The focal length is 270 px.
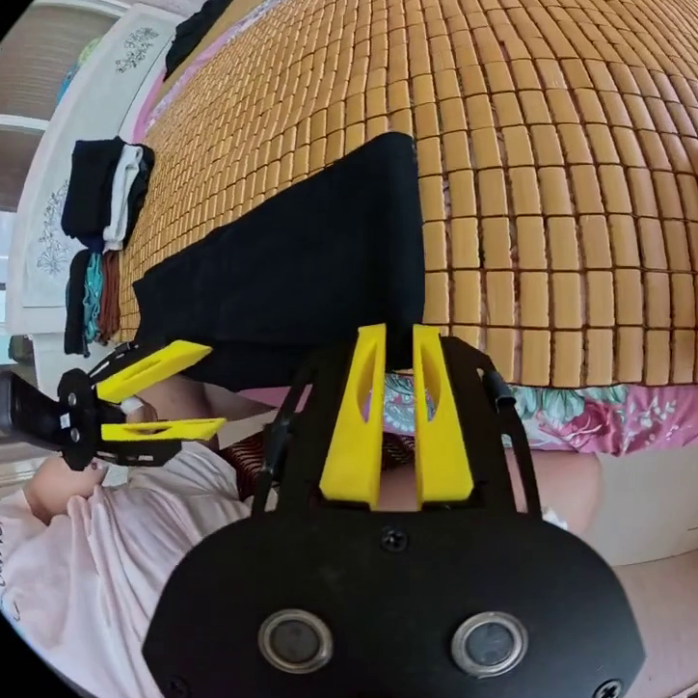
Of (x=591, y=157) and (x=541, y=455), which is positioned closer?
(x=591, y=157)

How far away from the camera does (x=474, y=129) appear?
0.173 metres

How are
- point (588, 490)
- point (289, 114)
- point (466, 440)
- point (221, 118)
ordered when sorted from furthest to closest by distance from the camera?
point (221, 118) → point (289, 114) → point (588, 490) → point (466, 440)

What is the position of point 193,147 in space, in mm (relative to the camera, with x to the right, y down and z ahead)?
(-391, -452, 478)

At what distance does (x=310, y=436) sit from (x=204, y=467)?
520mm

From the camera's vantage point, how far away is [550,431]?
182 mm

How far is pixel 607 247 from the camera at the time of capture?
0.426ft

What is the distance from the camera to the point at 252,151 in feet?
1.135

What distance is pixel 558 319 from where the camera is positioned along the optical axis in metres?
0.160

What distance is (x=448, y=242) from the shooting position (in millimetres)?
201

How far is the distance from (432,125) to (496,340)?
0.211m

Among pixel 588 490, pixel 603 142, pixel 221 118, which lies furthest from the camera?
pixel 221 118

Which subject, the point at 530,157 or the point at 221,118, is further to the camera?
the point at 221,118

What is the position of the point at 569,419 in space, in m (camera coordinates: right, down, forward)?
(0.177, 0.063, 0.169)

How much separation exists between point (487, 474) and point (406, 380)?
0.179 metres

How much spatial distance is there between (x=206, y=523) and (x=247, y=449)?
22.0 cm

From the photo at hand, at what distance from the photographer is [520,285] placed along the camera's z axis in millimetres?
174

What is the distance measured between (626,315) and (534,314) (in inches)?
2.98

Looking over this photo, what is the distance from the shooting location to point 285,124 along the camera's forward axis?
0.305m

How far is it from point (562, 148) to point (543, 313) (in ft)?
0.473

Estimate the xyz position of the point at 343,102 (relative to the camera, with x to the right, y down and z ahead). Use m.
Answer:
(-0.020, -0.297, 0.247)

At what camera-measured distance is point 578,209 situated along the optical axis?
0.138 meters

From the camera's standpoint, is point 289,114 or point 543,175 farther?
point 289,114
